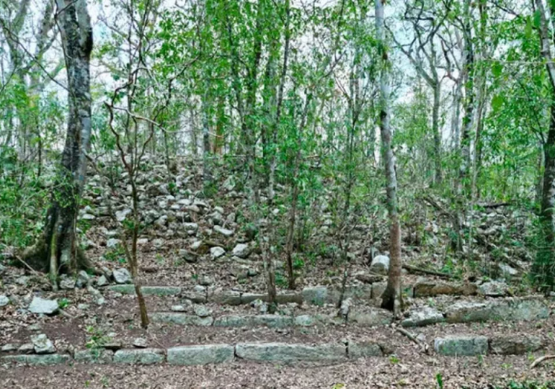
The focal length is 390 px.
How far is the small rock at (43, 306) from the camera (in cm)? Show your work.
Edges: (29, 304), (59, 308)
Actual size ≈ 31.7 cm
Apparent size = √((59 - 29)² + (308 - 304)²) = 30 px
Depth = focal length × actual size / apparent size = 390 × 31.7 / 30 = 412.1 cm
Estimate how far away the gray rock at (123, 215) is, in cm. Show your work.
Edges: (116, 216), (131, 211)
Actual size ≈ 31.1 cm
Apparent size = √((131 - 116)² + (216 - 211)²) = 16 px
Depth = focal length × actual size / apparent size = 390 × 31.1 / 16 = 758.1 cm
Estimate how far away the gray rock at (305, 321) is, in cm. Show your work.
Edges: (294, 320), (316, 320)
Actual size ≈ 25.7 cm
Apparent size = 316 - 294 = 22 px
Depth = focal length × actual size / apparent size = 390 × 25.7 / 22 = 455.6 cm
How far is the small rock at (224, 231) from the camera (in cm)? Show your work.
Edges: (213, 227), (233, 234)
Actual size ≈ 38.3 cm
Apparent size = √((233 - 213)² + (234 - 227)²) = 21 px
Depth = focal length × actual size / apparent size = 390 × 38.3 / 21 = 711.3 cm
